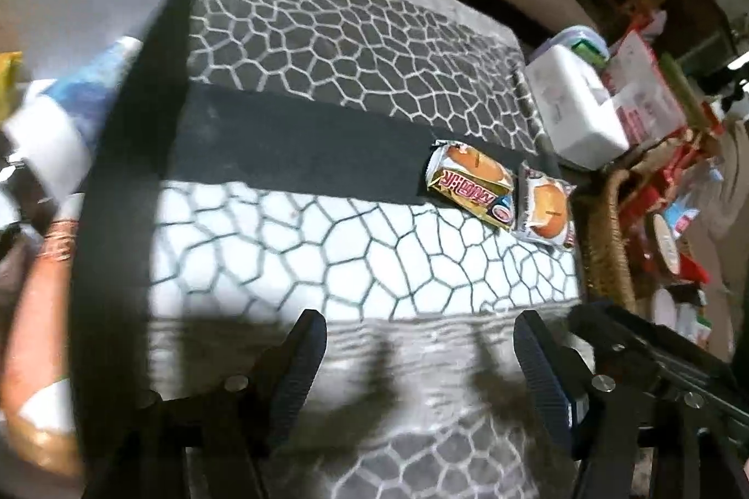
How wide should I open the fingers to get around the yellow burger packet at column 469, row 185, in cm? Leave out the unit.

5.4

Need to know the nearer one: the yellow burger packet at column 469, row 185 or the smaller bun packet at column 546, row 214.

yellow burger packet

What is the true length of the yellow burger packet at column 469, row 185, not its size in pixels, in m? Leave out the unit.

0.089

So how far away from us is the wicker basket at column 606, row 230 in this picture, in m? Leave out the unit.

0.347

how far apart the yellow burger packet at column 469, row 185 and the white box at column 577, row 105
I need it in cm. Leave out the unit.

22.7

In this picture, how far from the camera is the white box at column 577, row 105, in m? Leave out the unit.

0.387

